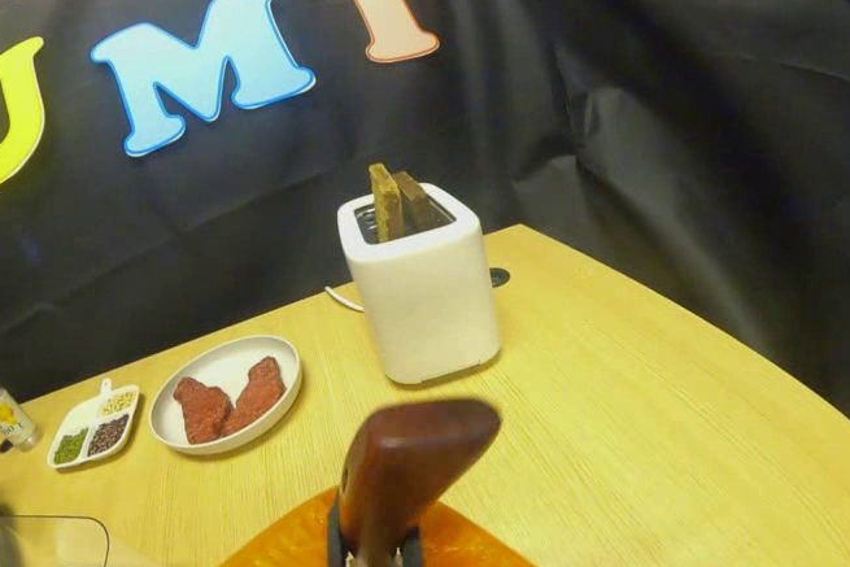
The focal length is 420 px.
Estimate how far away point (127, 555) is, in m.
0.276
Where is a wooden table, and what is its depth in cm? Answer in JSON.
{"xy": [676, 439], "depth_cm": 24.3}
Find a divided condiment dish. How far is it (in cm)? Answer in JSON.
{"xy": [96, 426], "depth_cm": 46.9}
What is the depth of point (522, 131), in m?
0.752
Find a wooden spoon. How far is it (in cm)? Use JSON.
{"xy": [408, 465], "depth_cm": 7.6}
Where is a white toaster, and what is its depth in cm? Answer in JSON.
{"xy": [423, 283], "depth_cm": 33.8}
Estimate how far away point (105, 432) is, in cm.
45.1
